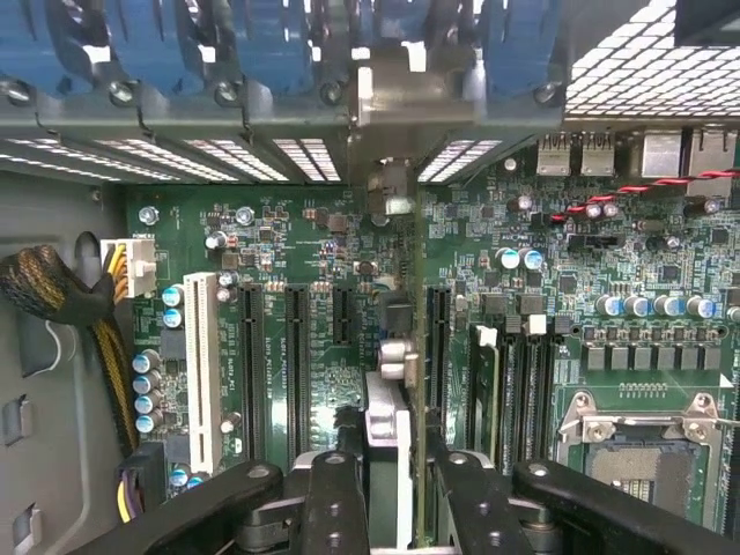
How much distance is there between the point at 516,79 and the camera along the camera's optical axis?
8.0 cm

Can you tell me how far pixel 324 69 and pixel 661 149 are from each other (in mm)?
144

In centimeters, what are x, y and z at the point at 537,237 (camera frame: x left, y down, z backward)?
(-7.4, -2.0, -19.9)

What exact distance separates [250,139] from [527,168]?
129 mm

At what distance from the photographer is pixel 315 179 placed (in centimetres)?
17.9

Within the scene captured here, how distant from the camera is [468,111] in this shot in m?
0.089

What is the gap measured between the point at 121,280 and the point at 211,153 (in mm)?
80

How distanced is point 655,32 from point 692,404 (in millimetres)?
179

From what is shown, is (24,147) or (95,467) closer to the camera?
(24,147)

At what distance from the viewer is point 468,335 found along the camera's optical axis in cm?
20.4

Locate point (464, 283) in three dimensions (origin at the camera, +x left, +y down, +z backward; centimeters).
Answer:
(-4.2, 0.0, -20.1)

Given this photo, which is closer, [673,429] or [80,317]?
[80,317]

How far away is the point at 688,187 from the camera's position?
0.551ft

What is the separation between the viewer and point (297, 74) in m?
0.079

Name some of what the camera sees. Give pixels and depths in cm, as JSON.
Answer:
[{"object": "motherboard", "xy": [325, 243], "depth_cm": 19.9}, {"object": "gpu", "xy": [389, 422], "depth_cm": 12.8}]

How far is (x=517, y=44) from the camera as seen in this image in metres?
0.074

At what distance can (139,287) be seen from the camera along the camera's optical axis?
0.601ft

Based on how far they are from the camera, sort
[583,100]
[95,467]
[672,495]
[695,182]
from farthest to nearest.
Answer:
[672,495]
[95,467]
[695,182]
[583,100]
